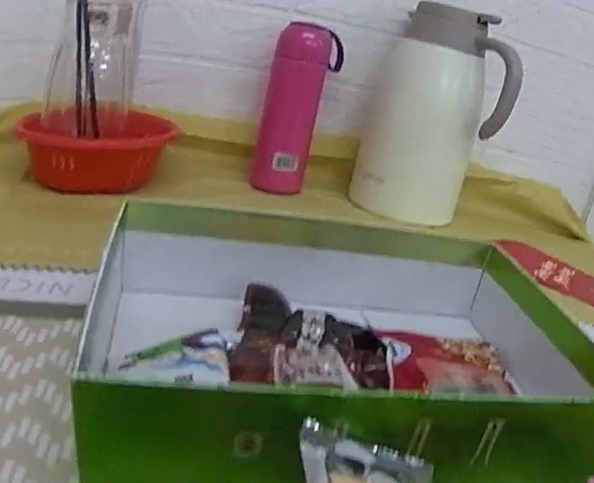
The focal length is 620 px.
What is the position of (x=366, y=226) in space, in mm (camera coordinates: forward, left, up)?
(442, -49, 11)

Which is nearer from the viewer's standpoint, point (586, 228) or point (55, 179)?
point (55, 179)

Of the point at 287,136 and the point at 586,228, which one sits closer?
the point at 287,136

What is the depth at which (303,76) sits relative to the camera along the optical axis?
68.2cm

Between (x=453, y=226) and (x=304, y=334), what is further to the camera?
(x=453, y=226)

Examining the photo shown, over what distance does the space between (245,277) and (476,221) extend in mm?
426

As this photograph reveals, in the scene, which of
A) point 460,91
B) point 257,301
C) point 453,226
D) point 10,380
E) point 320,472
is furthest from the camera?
point 453,226

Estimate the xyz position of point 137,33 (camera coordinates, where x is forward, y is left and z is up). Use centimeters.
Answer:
(71.2, 20.0, 25.6)

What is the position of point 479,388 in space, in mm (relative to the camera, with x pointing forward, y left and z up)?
(339, -105, -84)

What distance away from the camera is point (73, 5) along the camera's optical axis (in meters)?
0.561

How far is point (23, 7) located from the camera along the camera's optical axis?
0.678 meters

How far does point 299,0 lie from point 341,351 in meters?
0.507

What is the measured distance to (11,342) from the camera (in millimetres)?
353

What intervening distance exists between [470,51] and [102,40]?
394 millimetres

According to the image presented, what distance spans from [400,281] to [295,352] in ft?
0.534

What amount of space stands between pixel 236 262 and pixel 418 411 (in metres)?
0.216

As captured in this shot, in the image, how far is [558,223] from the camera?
814 mm

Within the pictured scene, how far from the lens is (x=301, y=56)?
675mm

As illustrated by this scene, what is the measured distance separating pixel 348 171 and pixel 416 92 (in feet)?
0.502

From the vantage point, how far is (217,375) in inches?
11.15

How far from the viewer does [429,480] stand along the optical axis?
250 mm

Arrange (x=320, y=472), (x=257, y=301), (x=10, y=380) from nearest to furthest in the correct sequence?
(x=320, y=472) < (x=10, y=380) < (x=257, y=301)

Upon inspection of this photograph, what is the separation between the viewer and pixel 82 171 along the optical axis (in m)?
0.592
